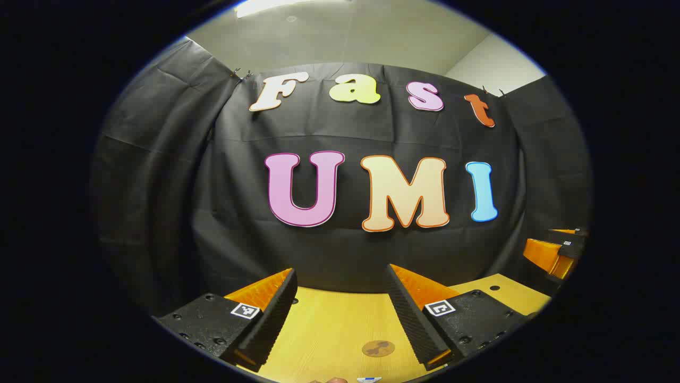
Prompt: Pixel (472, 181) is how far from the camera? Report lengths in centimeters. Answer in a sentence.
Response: It's 54.3 cm away.

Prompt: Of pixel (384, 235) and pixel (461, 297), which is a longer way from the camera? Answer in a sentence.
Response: Pixel (384, 235) is more distant.

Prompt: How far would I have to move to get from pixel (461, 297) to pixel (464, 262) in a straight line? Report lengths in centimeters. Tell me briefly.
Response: 69.8 cm or so.

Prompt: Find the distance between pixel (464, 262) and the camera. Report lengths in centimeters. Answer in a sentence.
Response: It's 52.1 cm away.

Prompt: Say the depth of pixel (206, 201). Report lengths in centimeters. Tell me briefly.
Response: Looks like 56.7 cm.

